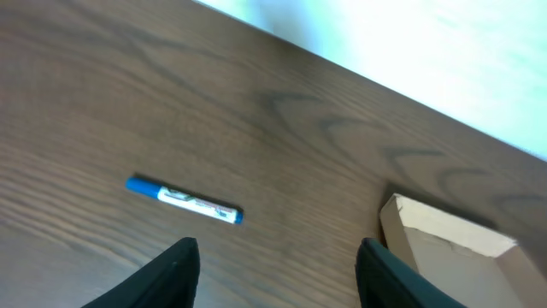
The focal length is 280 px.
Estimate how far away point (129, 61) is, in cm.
35.7
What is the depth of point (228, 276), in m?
0.332
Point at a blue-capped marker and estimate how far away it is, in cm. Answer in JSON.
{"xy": [139, 185], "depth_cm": 31.8}
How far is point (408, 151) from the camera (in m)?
0.421
